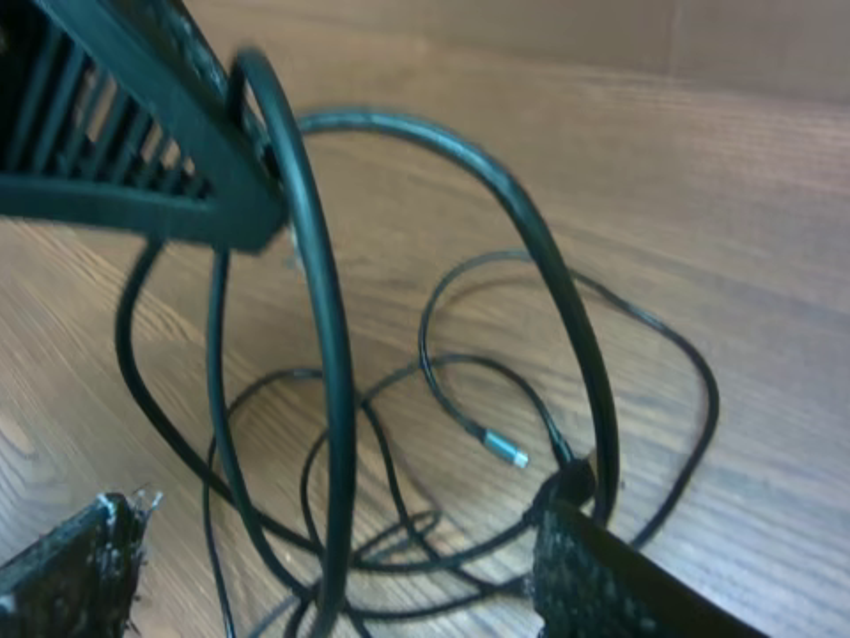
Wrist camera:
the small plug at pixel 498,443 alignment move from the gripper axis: 90 millimetres right, then 141 millimetres down
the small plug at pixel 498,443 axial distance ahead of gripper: 210 millimetres
